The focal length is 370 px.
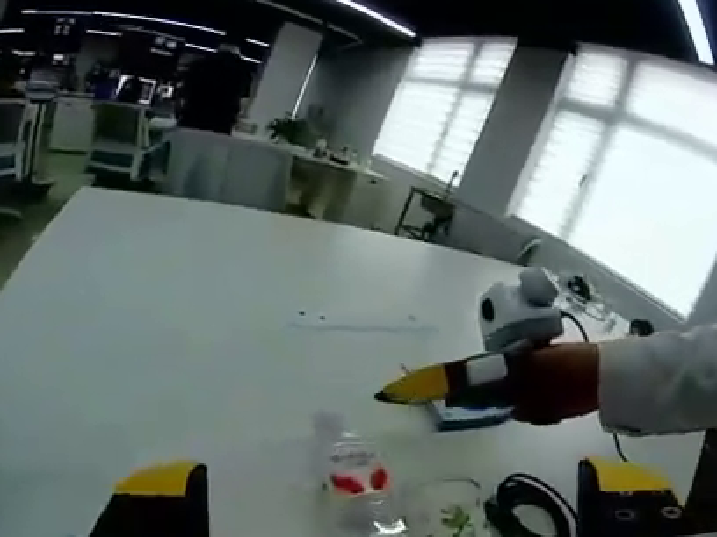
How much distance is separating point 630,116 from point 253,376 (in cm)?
300.3

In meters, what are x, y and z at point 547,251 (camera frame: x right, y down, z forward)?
(1.443, -0.154, 2.589)

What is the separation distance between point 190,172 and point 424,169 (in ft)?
10.585

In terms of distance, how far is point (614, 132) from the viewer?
2.184 m

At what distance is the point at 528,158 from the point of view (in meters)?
2.780

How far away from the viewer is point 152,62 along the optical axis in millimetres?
2448

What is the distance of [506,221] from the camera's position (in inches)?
116.35

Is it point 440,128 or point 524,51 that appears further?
point 440,128

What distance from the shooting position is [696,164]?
1.624m

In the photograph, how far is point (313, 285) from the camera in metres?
0.697

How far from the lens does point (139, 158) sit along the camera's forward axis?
87.75 inches

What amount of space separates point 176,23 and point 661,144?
5.882 metres

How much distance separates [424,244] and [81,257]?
112.6 cm

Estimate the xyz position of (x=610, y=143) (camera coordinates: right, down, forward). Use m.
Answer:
(1.860, -1.011, 2.212)

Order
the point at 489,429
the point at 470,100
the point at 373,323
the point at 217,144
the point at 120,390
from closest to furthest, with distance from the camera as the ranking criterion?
1. the point at 120,390
2. the point at 489,429
3. the point at 373,323
4. the point at 217,144
5. the point at 470,100

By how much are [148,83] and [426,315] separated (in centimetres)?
315.1

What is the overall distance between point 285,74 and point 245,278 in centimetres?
573.1

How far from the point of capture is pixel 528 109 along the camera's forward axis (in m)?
2.807

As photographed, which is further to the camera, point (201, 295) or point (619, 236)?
point (619, 236)

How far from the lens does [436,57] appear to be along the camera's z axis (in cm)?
398.0

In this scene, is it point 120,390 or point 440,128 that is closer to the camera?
point 120,390

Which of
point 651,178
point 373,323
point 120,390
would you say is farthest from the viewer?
point 651,178

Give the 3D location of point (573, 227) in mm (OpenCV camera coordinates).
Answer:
(1611, -348, 2454)
